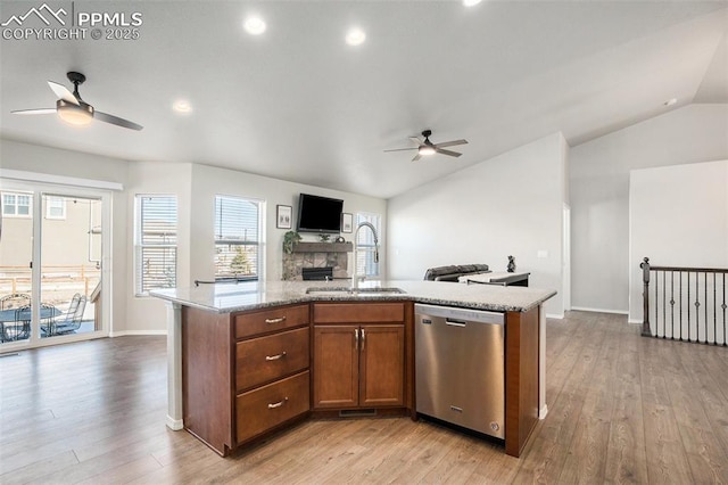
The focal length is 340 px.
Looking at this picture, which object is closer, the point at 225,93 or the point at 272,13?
the point at 272,13

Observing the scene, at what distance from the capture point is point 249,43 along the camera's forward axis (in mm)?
2928

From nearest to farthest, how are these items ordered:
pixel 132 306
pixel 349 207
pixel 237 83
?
pixel 237 83, pixel 132 306, pixel 349 207

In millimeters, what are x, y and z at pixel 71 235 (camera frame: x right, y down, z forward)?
(-3980, -100, 4684)

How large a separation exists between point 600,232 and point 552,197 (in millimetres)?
1607

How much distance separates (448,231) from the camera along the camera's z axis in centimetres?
778

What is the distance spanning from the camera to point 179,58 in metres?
2.98

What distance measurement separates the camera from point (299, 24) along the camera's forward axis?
280 cm

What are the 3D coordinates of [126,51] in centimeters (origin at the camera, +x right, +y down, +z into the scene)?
(-193, -155, 281)

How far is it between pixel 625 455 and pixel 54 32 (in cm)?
480

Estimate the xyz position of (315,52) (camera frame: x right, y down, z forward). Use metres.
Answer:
(-0.44, -1.74, 3.16)

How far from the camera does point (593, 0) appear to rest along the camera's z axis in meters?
3.02

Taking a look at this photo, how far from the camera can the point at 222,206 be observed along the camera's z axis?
564cm

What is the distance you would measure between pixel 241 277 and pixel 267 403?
159 inches

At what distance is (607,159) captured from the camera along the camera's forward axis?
6.93m

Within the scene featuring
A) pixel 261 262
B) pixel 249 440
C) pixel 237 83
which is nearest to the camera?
pixel 249 440

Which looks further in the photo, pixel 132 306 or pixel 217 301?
pixel 132 306

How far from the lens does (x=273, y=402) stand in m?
2.19

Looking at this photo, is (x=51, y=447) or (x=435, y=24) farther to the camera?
(x=435, y=24)

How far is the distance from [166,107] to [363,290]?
298 centimetres

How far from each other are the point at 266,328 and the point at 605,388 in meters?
3.05

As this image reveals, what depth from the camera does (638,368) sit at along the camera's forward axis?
12.1 ft

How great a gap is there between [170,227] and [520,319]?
5019 millimetres
